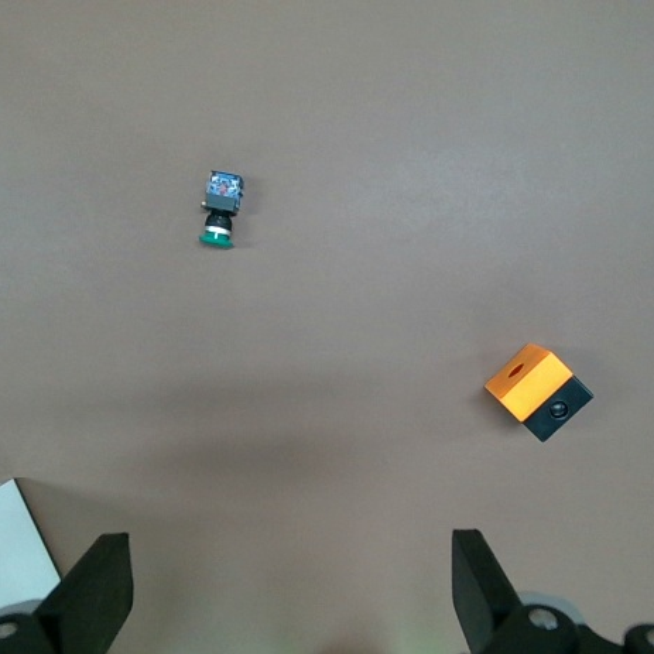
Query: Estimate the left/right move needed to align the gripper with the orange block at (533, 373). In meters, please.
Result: Maybe 0.22 meters right.
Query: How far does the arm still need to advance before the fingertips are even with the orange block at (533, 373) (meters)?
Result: Around 0.39 meters to go.
